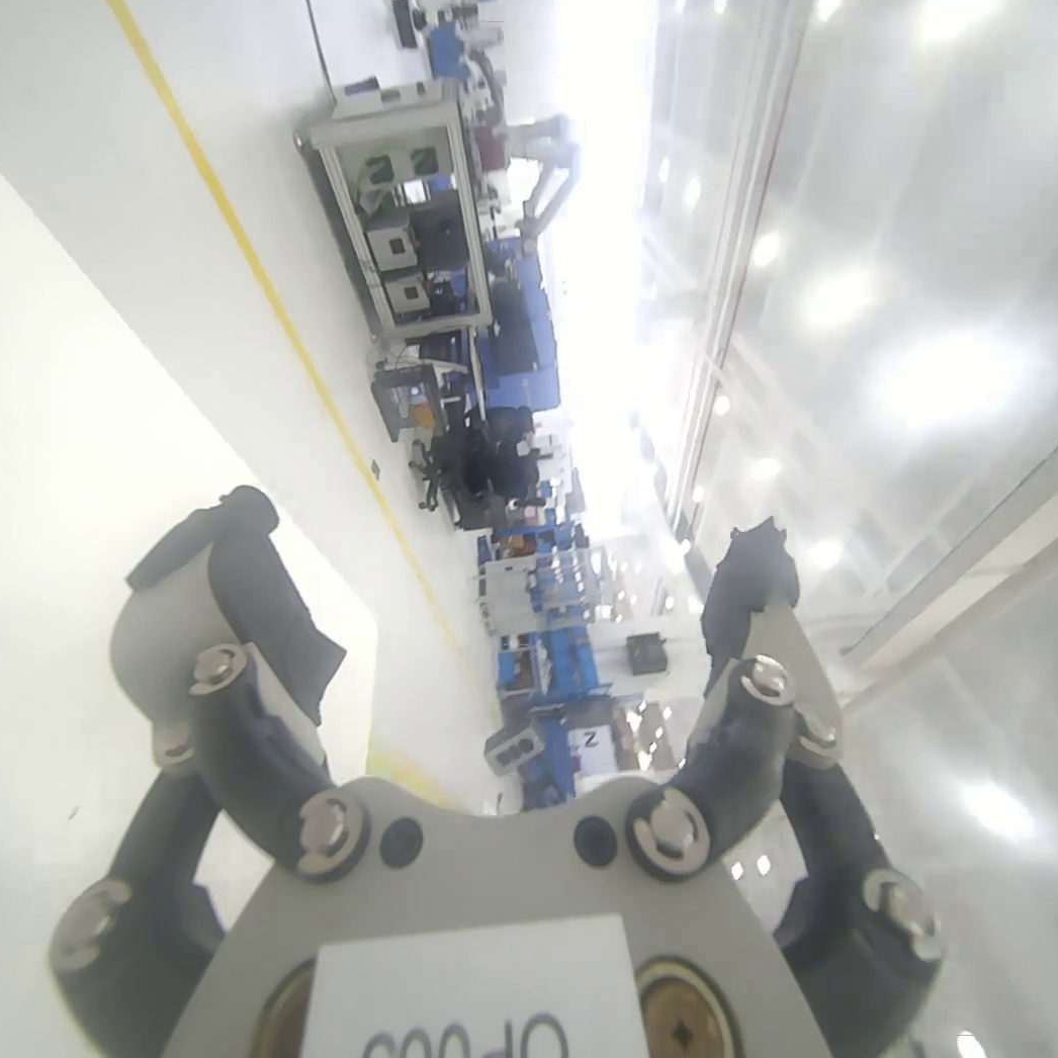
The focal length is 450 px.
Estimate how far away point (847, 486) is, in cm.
422.1
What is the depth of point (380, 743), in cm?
242.2
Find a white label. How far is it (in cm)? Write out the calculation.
Pixel: (551, 989)
Endpoints: (313, 986), (634, 986)
Size in the image = 634 - 313 = 321 px
Actual size ≈ 3.4 cm
Depth = focal length * actual size / size in the image = 450 * 3.4 / 321 = 4.8 cm
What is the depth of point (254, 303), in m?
1.886
